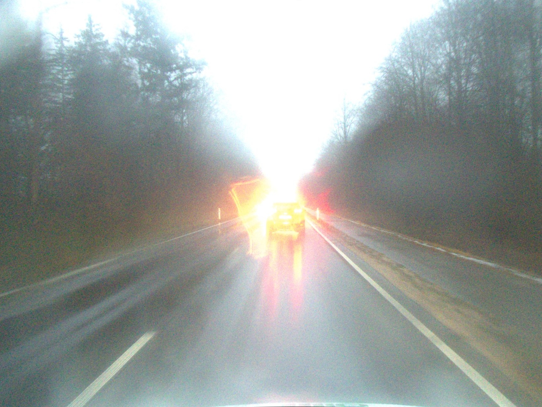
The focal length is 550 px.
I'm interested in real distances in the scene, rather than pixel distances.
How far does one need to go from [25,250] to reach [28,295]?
12650 millimetres

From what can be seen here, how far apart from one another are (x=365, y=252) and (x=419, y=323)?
436 inches

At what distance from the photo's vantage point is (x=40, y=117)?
3269cm

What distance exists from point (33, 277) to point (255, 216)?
12.0 meters

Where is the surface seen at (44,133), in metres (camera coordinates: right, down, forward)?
(-13.42, -3.95, 33.14)

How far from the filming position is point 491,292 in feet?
32.9

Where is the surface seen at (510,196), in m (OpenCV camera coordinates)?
(11.18, -0.31, 25.03)

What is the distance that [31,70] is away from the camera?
32661 mm

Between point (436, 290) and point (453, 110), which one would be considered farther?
point (453, 110)

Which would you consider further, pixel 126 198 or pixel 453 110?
pixel 126 198

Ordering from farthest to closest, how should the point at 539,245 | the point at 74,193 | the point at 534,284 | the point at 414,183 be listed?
the point at 414,183, the point at 74,193, the point at 539,245, the point at 534,284

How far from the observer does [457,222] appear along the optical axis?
96.0 ft

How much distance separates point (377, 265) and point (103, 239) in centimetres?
1979

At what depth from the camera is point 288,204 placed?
23.6 meters

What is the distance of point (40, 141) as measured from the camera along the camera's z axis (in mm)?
32688

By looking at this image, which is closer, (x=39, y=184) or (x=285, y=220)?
(x=285, y=220)

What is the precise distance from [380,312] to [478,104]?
20.6 meters

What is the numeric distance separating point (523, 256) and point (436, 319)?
15769mm

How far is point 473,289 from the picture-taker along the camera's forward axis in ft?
33.4

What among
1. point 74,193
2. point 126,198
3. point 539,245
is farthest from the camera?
point 126,198

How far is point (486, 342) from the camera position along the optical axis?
20.3 feet

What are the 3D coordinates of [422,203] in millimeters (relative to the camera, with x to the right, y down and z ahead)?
(10413, 12, 37171)

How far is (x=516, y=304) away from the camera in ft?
29.0
